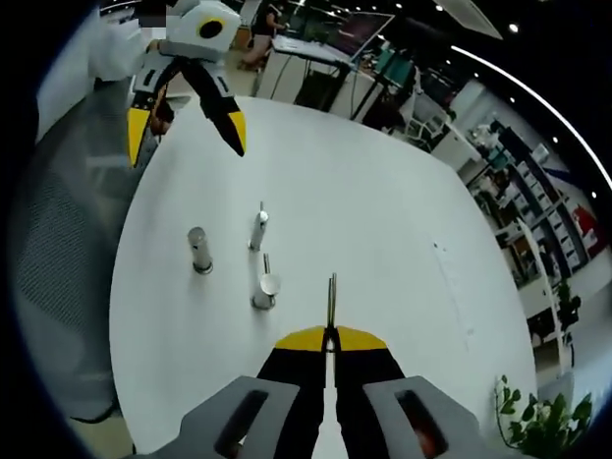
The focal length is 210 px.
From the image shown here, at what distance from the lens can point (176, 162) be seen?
293mm

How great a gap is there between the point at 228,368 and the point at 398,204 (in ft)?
1.444

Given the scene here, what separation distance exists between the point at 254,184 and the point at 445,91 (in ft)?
18.220

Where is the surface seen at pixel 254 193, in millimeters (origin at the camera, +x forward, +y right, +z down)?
(313, -79, -56)

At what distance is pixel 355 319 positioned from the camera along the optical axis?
9.83 inches

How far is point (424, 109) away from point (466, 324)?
2.524m

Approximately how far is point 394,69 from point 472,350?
1975 millimetres

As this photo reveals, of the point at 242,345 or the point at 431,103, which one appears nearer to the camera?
the point at 242,345

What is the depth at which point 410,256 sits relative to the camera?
356 mm

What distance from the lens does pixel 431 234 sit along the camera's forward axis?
0.425 metres

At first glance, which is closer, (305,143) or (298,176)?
(298,176)

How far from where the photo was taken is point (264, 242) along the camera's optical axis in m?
0.272

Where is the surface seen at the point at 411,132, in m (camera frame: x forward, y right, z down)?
(2.101, 1.252, -1.198)

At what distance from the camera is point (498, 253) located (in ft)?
1.895

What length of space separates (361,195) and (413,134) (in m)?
2.349

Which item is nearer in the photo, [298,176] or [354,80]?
[298,176]

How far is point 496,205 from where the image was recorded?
2990 millimetres

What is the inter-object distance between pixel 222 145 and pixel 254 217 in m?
0.177

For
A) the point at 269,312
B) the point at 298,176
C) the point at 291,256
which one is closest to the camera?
the point at 269,312

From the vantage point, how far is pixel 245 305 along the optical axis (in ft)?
0.712

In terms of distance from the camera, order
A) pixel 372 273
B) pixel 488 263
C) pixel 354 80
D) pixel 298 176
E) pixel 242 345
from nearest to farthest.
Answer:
pixel 242 345
pixel 372 273
pixel 298 176
pixel 488 263
pixel 354 80

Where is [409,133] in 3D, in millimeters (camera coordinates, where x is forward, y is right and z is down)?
(2109, 1226, -1183)

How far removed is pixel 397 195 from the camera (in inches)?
18.00
